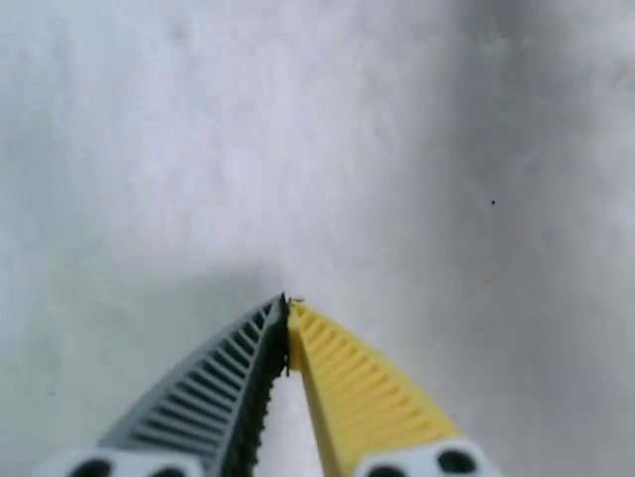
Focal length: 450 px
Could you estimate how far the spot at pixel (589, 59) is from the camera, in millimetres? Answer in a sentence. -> Relative to the camera, the spot at pixel (589, 59) sits at a depth of 149 millimetres.
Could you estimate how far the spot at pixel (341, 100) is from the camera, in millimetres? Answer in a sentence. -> Relative to the camera, the spot at pixel (341, 100) sits at a depth of 151 millimetres.
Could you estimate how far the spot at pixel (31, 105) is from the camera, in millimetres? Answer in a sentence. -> Relative to the camera, the spot at pixel (31, 105) sits at a depth of 156 millimetres.
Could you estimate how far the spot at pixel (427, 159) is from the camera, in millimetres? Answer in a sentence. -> Relative to the camera, the spot at pixel (427, 159) sits at a depth of 147 millimetres.
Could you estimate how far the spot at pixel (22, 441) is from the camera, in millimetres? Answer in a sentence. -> Relative to the camera, the spot at pixel (22, 441) sits at a depth of 141 millimetres.
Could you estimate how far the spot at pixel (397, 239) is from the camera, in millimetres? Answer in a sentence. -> Relative to the camera, the spot at pixel (397, 239) sits at a depth of 144 millimetres.
